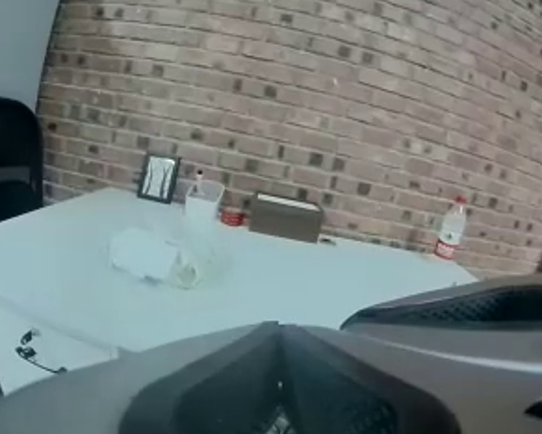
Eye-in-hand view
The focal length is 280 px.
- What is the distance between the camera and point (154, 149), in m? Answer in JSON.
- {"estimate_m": 0.838}
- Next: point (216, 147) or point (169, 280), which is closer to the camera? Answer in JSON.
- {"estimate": "point (169, 280)"}
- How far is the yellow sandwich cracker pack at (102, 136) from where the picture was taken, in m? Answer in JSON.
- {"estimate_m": null}
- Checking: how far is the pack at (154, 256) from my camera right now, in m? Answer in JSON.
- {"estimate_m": 0.417}
